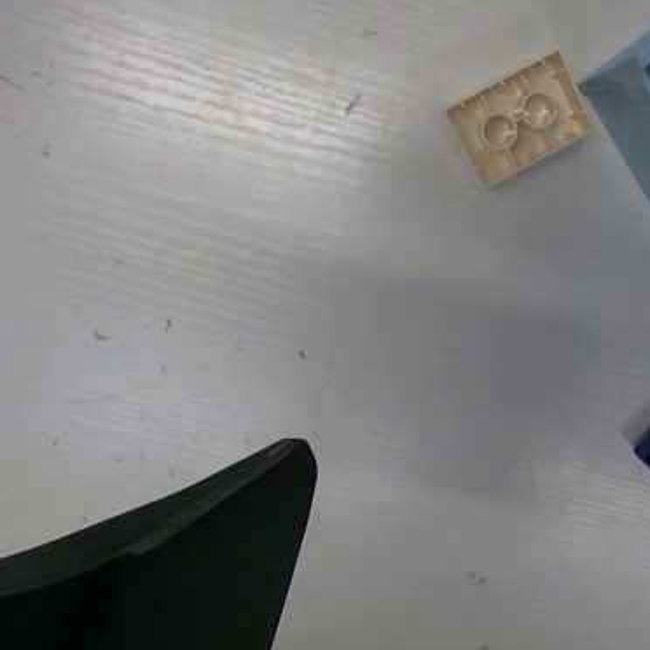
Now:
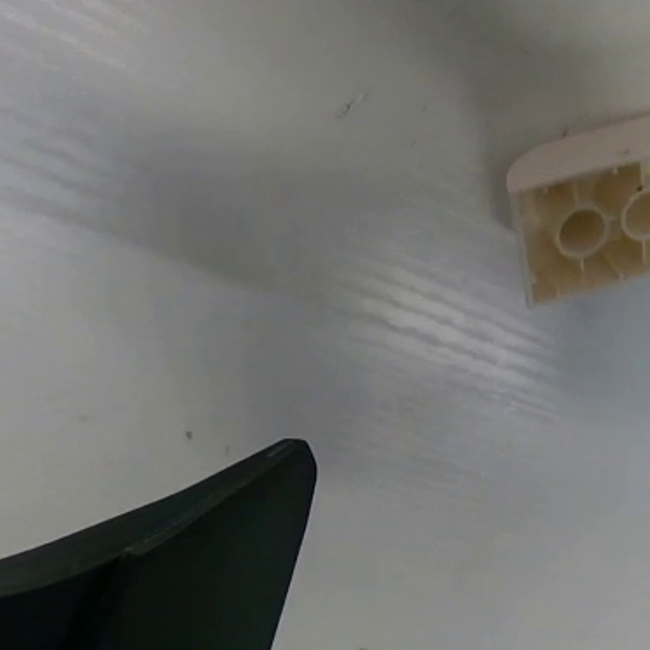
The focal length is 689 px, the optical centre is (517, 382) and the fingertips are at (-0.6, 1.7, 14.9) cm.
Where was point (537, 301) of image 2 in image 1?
[485, 184]
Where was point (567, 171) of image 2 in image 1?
[472, 90]
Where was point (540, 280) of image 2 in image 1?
[481, 167]
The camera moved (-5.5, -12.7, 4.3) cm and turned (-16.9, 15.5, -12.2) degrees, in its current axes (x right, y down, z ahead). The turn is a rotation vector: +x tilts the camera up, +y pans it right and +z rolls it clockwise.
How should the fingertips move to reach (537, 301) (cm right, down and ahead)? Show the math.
In image 1: (485, 184)
Lens distortion: small
With the camera's turn undone = (485, 184) rotated by (16.9, -15.5, 12.2) degrees = (349, -105)
Disparity in y = -105 − 301 = -406 px
Pixels from centre = -105 − 382 = -487 px
Depth = (focal length × move down − pixels from centre × move ahead) / disparity = (689 × (-12.7) − (-487) × 4.3) / (-406) = (-8750.3 − (-2094.1)) / (-406) = -6656.2 / (-406) = 16.4 cm
Right of the camera = (x − centre x) × depth / focal length = (537 − 517) × 16.4 / 689 = 0.5 cm
Down from the camera = (y − centre y) × depth / focal length = (301 − 382) × 16.4 / 689 = -1.9 cm
From the fingertips = (right, down, depth) − fingertips = (0.5, -1.9, 16.4) − (-0.6, 1.7, 14.9) = (1.1, -3.6, 1.5) cm
Between the fingers? no
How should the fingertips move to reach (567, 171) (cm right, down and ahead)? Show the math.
In image 1: (472, 90)
Lens distortion: small
With the camera's turn undone = (472, 90) rotated by (16.9, -15.5, 12.2) degrees = (354, -244)
Disparity in y = -244 − 171 = -415 px
Pixels from centre = -244 − 382 = -626 px
Depth = (focal length × move down − pixels from centre × move ahead) / disparity = (689 × (-12.7) − (-626) × 4.3) / (-415) = (-8750.3 − (-2691.8)) / (-415) = -6058.5 / (-415) = 14.6 cm
Right of the camera = (x − centre x) × depth / focal length = (567 − 517) × 14.6 / 689 = 1.1 cm
Down from the camera = (y − centre y) × depth / focal length = (171 − 382) × 14.6 / 689 = -4.5 cm
From the fingertips = (right, down, depth) − fingertips = (1.1, -4.5, 14.6) − (-0.6, 1.7, 14.9) = (1.7, -6.2, -0.3) cm
Between the fingers? no
